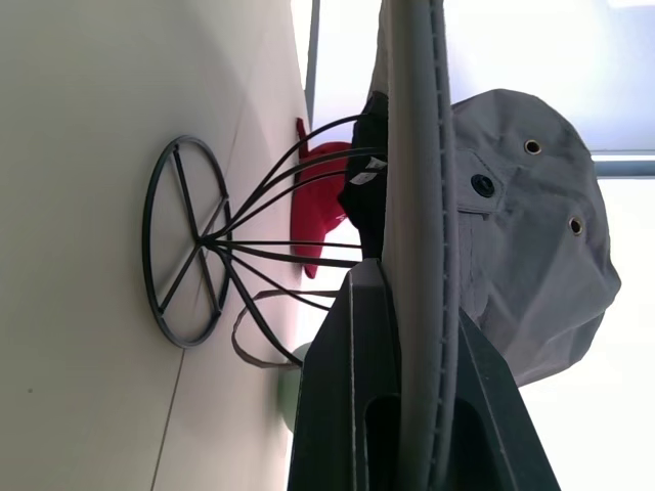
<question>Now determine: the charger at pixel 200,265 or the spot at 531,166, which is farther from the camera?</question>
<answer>I don't see a charger.</answer>
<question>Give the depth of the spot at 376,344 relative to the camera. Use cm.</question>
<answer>6.7 centimeters.</answer>
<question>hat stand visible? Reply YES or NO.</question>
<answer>YES.</answer>
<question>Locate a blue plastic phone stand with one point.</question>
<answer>No blue plastic phone stand in view, so I can't say.</answer>
